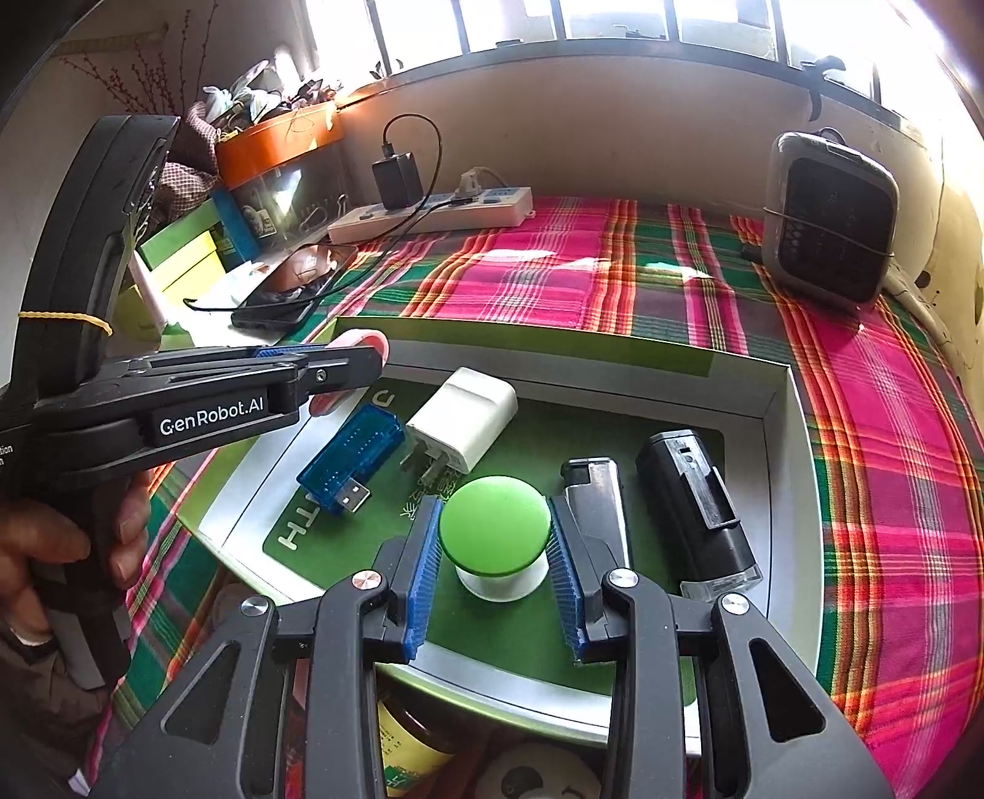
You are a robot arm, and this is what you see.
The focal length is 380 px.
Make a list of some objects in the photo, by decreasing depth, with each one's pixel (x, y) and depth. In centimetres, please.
white power adapter: [469, 187]; 37.8 cm
black power adapter: [397, 179]; 37.2 cm
orange planter: [267, 145]; 36.8 cm
white power strip: [501, 207]; 34.4 cm
black smartphone: [290, 294]; 30.3 cm
blue USB device: [336, 477]; 15.5 cm
white power adapter: [456, 426]; 15.5 cm

